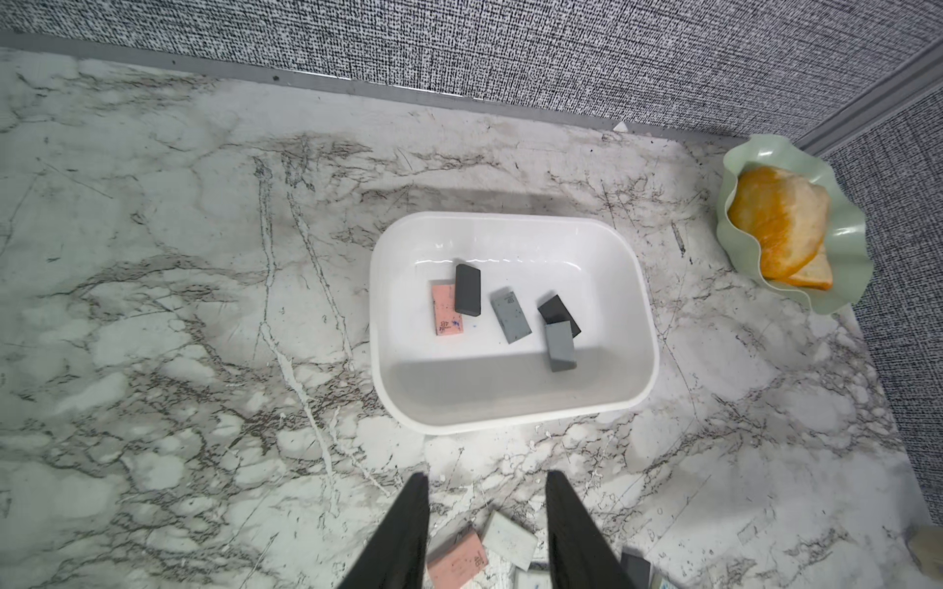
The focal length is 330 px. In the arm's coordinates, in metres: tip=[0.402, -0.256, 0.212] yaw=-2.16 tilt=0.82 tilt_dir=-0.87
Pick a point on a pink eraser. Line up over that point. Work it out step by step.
Pink eraser: pixel (443, 291)
Spot straight below the gripper: (416, 437)
Error right in the picture ≈ 0.018 m
Error up in the picture ≈ 0.119 m
Picture right, in the arm's axes = (cos(yaw), sin(yaw)) = (cos(-2.16), sin(-2.16)) = (-0.556, -0.831)
Picture up, in the arm's axes = (-sin(yaw), cos(yaw)) = (0.831, -0.556)
Move = error right × picture right + error up × picture up = 0.018 × (-0.556, -0.831) + 0.119 × (0.831, -0.556) = (0.089, -0.081) m
New position = tip + move = (0.402, -0.256) + (0.089, -0.081) = (0.491, -0.337) m
Distance to move = √(0.089² + (-0.081)²) = 0.120 m
Lined up before moving (within 0.02 m)? 0.120 ≥ 0.02, so no
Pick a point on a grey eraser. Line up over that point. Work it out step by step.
Grey eraser: pixel (561, 350)
Spot straight below the gripper: (416, 437)
Error right in the picture ≈ 0.130 m
Error up in the picture ≈ 0.070 m
Picture right, in the arm's axes = (cos(yaw), sin(yaw)) = (cos(-2.16), sin(-2.16)) = (-0.556, -0.831)
Picture up, in the arm's axes = (-sin(yaw), cos(yaw)) = (0.831, -0.556)
Move = error right × picture right + error up × picture up = 0.130 × (-0.556, -0.831) + 0.070 × (0.831, -0.556) = (-0.014, -0.147) m
New position = tip + move = (0.402, -0.256) + (-0.014, -0.147) = (0.388, -0.403) m
Distance to move = √((-0.014)² + (-0.147)²) = 0.148 m
Lined up before moving (within 0.02 m)? 0.148 ≥ 0.02, so no
